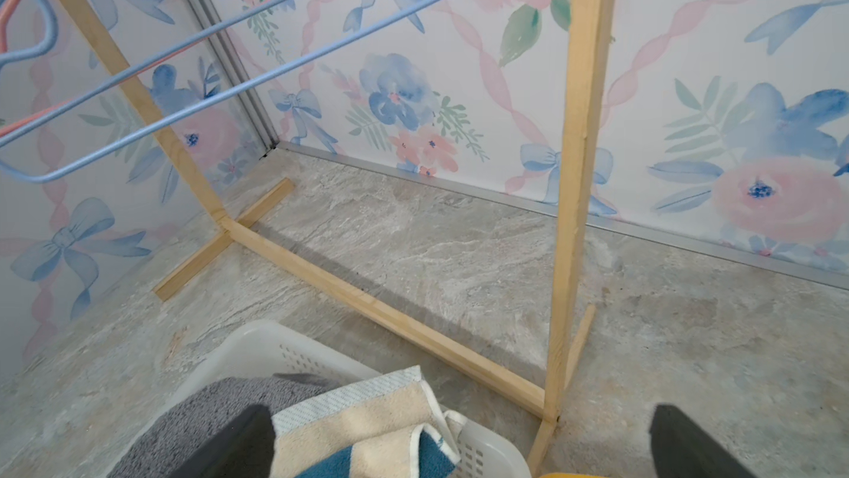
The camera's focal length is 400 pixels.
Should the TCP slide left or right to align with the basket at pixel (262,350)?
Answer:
Left.
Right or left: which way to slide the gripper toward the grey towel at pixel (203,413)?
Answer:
Left.
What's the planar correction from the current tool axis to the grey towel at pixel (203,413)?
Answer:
0.222 metres to the left, then 0.209 metres down.
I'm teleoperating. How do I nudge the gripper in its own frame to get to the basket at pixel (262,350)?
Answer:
0.231 metres to the left, then 0.250 metres down, then 0.261 metres forward.
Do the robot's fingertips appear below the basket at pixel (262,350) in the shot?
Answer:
Yes.
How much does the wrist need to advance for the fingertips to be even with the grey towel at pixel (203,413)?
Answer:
0.157 metres.
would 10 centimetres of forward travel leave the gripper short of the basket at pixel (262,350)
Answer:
Yes.
